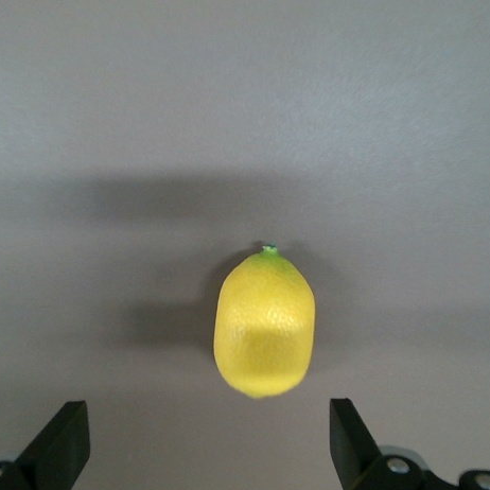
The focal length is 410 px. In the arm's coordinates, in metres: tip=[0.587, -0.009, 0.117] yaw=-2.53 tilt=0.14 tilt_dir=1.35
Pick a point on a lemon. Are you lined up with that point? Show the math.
Lemon: pixel (265, 322)
Going straight down, the gripper lands at: (230, 331)
Error right in the picture ≈ 0.020 m
Error up in the picture ≈ 0.006 m
Picture right, in the arm's axes = (cos(yaw), sin(yaw)) = (cos(-2.53), sin(-2.53)) = (-0.819, -0.574)
Picture up, in the arm's axes = (-sin(yaw), cos(yaw)) = (0.574, -0.819)
Move = error right × picture right + error up × picture up = 0.020 × (-0.819, -0.574) + 0.006 × (0.574, -0.819) = (-0.013, -0.016) m
Target = tip + move = (0.587, -0.009) + (-0.013, -0.016) = (0.574, -0.025) m
Length of the move = √((-0.013)² + (-0.016)²) = 0.021 m
Lined up (within 0.02 m)? 0.021 ≥ 0.02, so no
